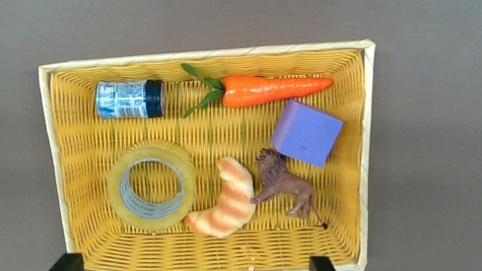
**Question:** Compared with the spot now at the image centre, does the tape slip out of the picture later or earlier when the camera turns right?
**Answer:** earlier

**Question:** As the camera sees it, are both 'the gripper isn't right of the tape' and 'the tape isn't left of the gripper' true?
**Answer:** no

